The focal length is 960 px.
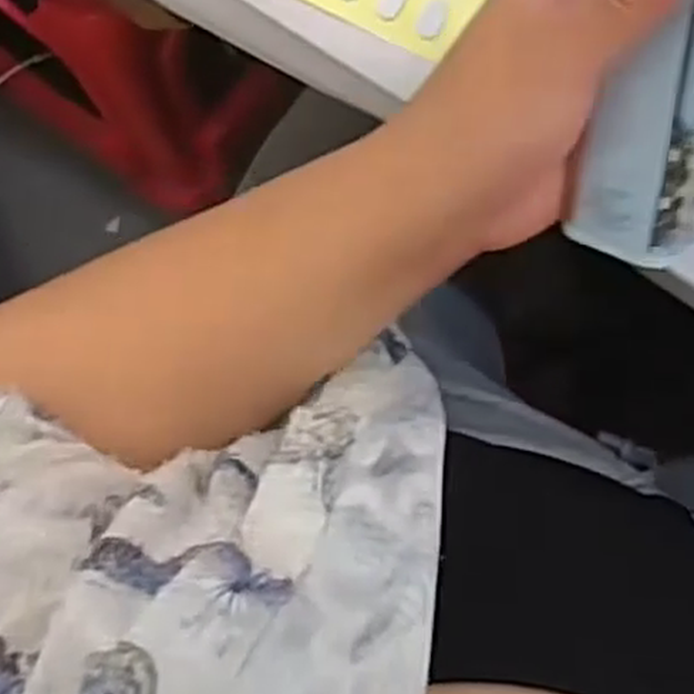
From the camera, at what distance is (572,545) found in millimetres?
444

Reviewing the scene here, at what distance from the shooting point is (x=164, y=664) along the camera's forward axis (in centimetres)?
20.2

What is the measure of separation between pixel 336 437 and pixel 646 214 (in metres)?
0.12

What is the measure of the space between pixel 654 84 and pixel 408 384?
0.14 metres

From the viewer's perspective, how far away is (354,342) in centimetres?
33.7

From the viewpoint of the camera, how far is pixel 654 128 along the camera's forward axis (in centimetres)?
27.1

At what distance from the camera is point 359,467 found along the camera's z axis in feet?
0.96

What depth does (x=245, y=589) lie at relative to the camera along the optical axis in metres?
0.23

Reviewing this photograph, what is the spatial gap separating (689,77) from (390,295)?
11.4 centimetres

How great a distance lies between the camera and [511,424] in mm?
491

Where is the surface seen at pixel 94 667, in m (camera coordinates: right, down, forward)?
(-0.049, 0.061, 0.194)

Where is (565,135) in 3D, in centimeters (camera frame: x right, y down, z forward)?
(6.3, -6.1, 27.1)

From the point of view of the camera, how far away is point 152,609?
213 mm

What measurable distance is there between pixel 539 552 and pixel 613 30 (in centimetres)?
27.0

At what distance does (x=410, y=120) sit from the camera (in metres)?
0.28

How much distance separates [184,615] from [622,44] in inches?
6.98

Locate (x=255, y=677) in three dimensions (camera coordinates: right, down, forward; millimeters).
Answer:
(-20, 70, 216)
